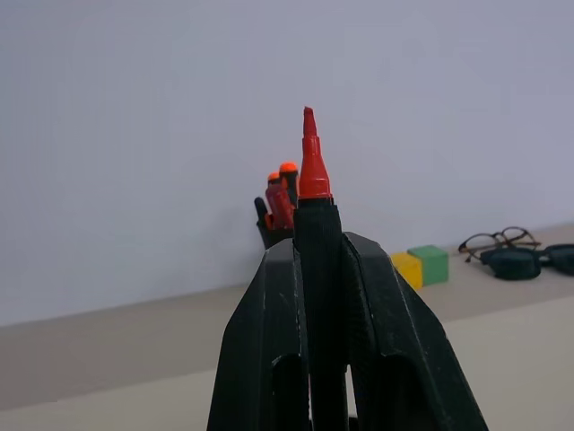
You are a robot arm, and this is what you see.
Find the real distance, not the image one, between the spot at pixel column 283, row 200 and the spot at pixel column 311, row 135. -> 30.7 centimeters.
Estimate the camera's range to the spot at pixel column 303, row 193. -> 9.5 centimeters.
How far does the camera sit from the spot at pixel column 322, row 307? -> 8.4 centimeters.
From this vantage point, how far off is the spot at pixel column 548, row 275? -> 46.2 centimeters.
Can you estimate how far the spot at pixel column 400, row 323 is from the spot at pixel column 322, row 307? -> 2.5 centimeters.
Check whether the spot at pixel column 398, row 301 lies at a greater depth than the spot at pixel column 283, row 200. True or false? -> False.
